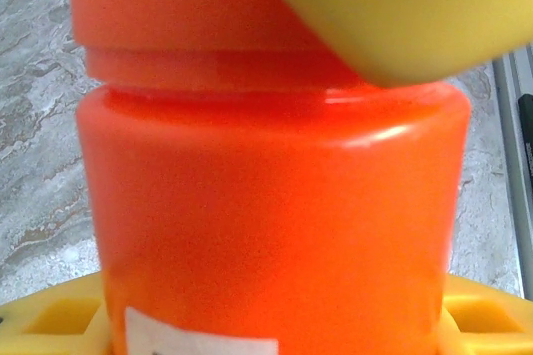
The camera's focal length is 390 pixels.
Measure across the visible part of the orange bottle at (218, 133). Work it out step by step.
Physical size ≈ 5.4 cm
Edges: (80, 133), (465, 133)
Size in pixels = 465 − 80 = 385 px
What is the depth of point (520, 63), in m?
0.533
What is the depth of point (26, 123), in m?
0.348
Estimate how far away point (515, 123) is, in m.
0.462
